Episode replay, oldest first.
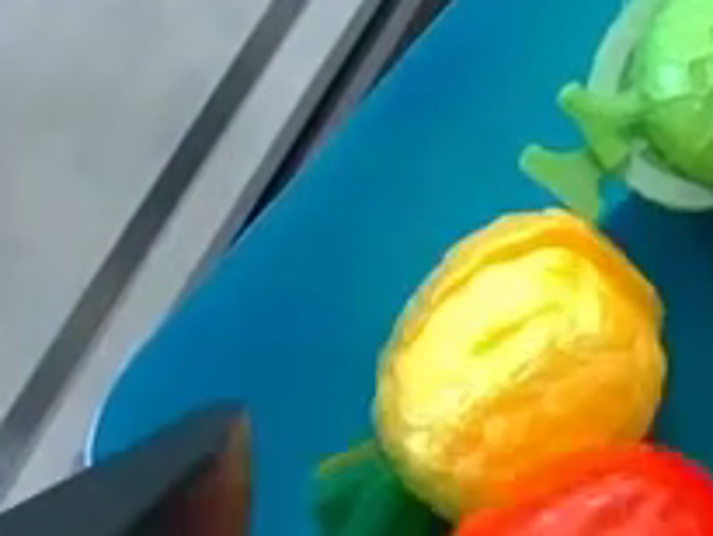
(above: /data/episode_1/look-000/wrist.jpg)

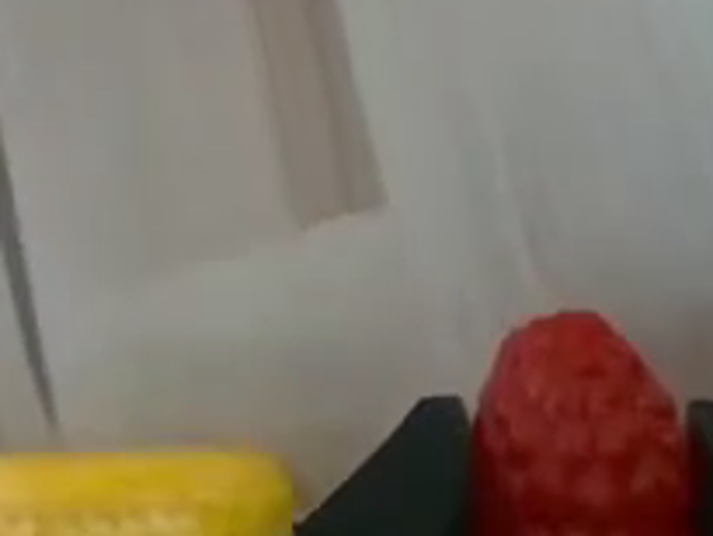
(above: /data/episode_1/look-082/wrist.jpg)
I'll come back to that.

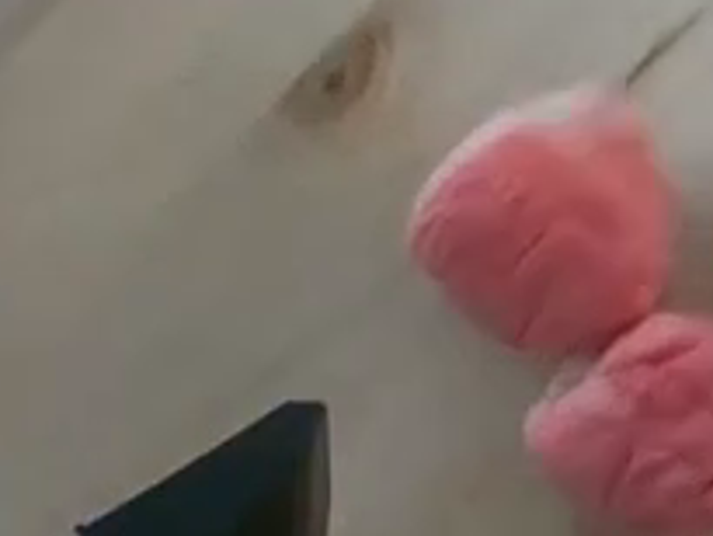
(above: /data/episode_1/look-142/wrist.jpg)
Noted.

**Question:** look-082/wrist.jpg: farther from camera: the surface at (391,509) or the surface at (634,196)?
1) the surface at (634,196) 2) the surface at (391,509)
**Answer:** 1

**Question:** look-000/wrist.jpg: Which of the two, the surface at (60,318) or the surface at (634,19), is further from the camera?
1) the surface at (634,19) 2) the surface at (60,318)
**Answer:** 2

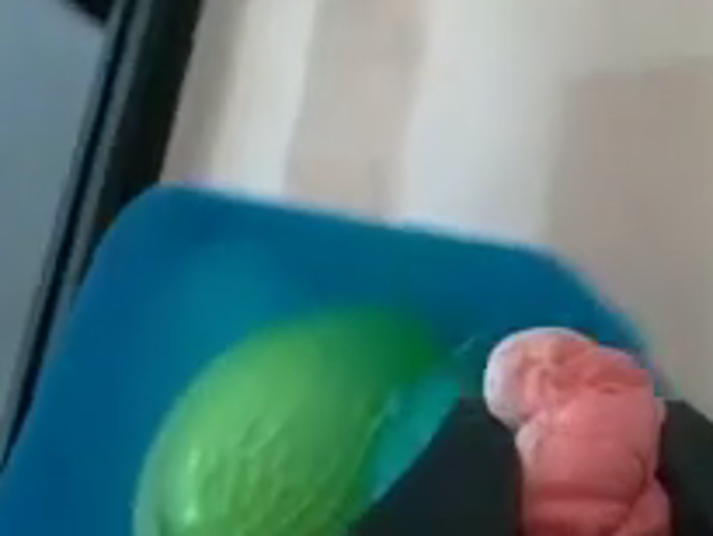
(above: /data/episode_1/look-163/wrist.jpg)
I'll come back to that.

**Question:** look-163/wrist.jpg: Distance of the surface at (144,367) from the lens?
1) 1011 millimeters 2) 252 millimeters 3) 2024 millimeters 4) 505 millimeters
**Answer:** 2

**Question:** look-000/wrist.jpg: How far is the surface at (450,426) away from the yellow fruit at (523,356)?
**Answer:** 18 millimeters.

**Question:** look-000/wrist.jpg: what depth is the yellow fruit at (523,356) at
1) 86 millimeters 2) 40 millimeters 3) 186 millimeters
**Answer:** 3

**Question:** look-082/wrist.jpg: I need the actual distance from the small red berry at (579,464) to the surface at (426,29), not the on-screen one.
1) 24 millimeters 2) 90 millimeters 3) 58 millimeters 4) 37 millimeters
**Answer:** 3

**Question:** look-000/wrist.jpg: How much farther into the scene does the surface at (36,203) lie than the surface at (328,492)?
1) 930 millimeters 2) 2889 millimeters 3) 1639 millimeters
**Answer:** 3

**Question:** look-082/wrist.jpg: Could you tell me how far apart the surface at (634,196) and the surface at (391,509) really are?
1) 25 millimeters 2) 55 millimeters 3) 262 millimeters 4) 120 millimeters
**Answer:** 2

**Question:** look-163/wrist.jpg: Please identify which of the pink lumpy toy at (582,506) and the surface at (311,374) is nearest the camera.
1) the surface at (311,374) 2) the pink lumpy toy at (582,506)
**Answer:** 2

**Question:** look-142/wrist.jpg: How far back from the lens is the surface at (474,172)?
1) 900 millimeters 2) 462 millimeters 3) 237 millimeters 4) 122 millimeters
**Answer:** 4

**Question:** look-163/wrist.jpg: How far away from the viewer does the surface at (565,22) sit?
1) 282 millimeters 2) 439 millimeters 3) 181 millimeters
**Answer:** 1

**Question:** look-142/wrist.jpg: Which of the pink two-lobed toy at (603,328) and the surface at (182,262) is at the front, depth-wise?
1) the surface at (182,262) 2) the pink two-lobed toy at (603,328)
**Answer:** 2

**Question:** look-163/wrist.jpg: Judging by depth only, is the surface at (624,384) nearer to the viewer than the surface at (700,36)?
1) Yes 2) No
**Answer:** 1

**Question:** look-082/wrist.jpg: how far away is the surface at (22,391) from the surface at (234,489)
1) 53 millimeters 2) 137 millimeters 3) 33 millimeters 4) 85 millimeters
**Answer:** 3

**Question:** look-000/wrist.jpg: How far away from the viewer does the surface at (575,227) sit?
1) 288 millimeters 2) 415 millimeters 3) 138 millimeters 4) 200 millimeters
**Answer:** 4

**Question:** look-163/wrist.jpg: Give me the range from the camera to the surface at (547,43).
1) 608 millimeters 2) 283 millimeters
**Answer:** 2

